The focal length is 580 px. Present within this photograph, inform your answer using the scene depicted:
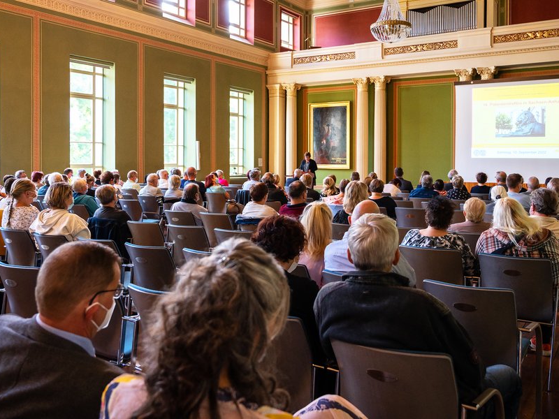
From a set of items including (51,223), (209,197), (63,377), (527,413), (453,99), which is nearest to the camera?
(63,377)

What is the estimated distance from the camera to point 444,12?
1606 centimetres

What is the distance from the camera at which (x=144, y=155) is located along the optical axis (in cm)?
1400

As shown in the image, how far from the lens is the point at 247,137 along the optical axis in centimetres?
1748

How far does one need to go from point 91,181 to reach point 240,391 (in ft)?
29.4

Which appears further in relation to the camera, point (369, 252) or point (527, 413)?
point (527, 413)

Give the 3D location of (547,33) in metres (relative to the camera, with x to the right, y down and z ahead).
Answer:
(6.22, -4.09, 13.44)

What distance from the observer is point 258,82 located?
17.3 m

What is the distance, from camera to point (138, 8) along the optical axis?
533 inches

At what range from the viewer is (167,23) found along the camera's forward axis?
46.8 feet

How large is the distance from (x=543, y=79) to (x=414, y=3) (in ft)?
16.7

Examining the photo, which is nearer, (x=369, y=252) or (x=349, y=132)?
(x=369, y=252)

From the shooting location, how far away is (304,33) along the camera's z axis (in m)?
18.7

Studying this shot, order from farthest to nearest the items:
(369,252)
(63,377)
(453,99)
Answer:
(453,99) > (369,252) > (63,377)

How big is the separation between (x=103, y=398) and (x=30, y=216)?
424 cm

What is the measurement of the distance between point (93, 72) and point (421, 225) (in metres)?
9.37

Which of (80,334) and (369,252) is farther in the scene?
(369,252)

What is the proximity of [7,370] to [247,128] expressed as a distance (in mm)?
16305

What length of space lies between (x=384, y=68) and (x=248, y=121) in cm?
435

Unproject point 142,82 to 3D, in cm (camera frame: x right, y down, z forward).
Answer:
(-329, -307, 1389)

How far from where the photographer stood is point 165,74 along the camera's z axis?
47.6ft

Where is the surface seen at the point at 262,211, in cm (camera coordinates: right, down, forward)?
(-17, 2, 585)

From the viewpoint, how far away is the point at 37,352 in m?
1.43
